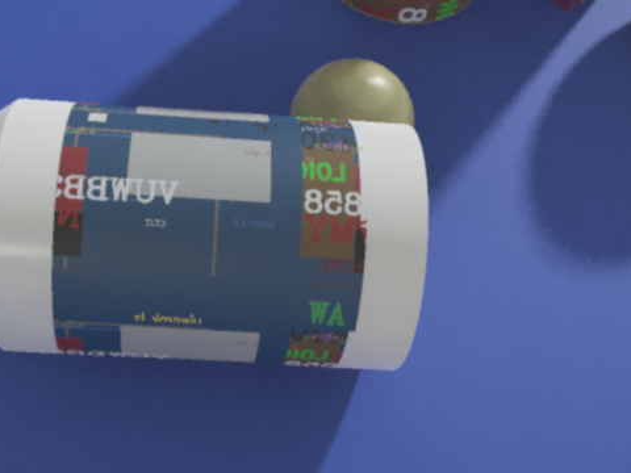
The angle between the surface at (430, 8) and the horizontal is 90°.
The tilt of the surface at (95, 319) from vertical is 17°.
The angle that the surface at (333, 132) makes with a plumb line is 63°.
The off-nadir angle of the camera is 33°.
